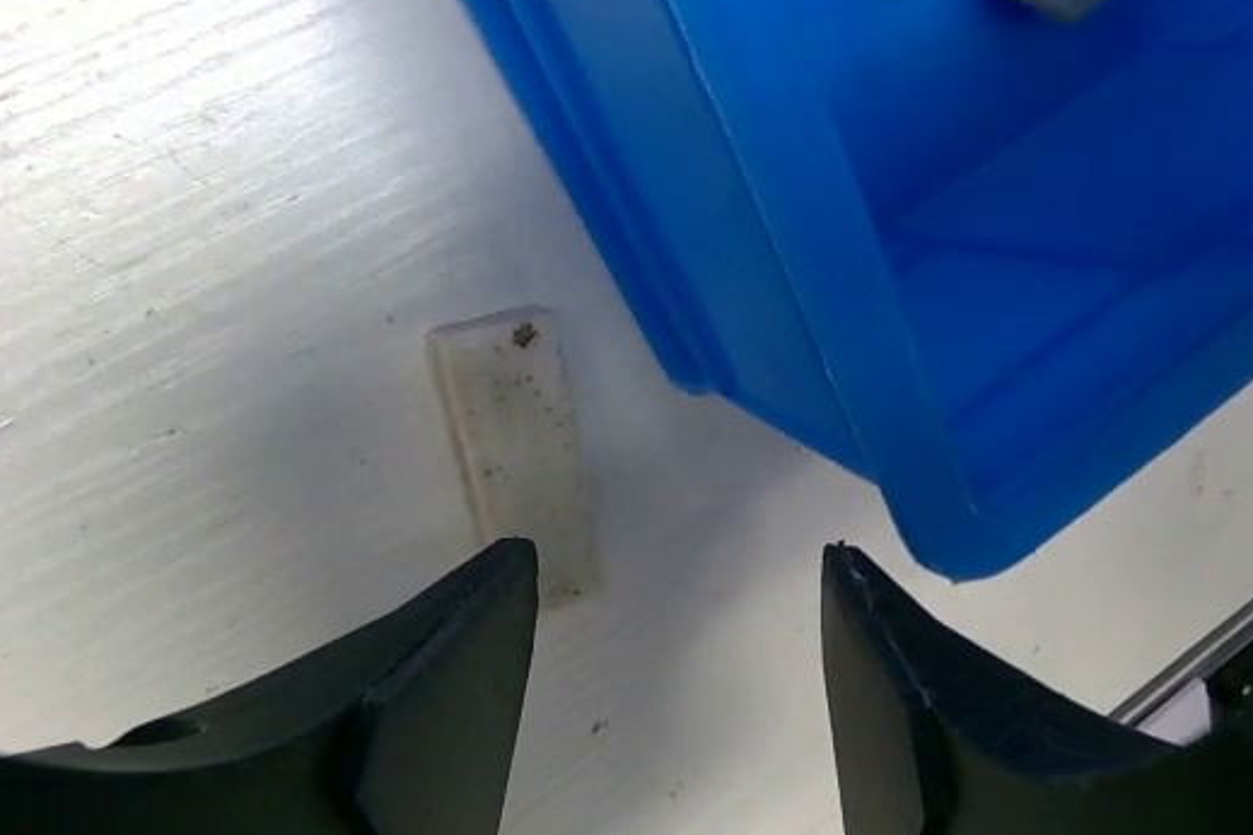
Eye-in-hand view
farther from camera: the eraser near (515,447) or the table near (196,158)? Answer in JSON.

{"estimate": "eraser"}

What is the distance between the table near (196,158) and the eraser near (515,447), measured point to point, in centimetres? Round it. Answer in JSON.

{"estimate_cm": 6}

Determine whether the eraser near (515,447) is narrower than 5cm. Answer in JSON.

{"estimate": true}

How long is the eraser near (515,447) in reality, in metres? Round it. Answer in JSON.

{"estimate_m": 0.05}

